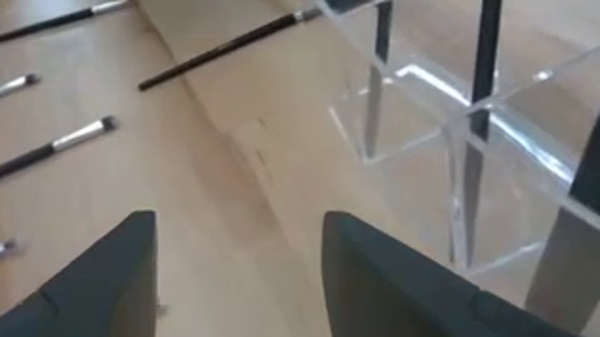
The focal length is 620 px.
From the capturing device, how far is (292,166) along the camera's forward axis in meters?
0.29

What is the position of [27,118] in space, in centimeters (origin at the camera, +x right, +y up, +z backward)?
(-17.3, 3.1, -36.8)

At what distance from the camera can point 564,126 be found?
279 mm

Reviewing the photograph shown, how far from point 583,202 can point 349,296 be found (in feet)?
0.40

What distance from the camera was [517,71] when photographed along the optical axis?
30.9 centimetres

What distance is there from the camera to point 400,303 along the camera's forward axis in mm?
80

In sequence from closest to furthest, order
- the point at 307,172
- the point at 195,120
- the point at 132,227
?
the point at 132,227
the point at 307,172
the point at 195,120

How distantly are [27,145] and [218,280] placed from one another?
0.556 feet

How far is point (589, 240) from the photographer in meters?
0.19

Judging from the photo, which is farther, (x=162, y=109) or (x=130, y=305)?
(x=162, y=109)

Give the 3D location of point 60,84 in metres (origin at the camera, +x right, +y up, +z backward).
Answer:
(-0.160, 0.056, -0.389)

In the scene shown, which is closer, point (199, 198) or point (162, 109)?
point (199, 198)

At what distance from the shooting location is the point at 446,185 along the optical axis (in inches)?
10.54

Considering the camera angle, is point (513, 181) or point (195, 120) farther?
point (195, 120)

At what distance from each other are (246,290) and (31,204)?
138 millimetres

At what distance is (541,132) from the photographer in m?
0.28

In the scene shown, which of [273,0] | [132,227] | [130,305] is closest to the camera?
[130,305]

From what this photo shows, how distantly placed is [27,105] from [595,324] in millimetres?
326

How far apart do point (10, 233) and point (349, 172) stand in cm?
17.2

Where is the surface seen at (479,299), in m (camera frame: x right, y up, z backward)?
(0.021, -0.016, -0.080)

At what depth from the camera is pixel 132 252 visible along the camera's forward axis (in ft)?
0.27

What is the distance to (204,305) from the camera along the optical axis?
24.8cm

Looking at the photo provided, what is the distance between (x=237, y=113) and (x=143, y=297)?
0.827 feet
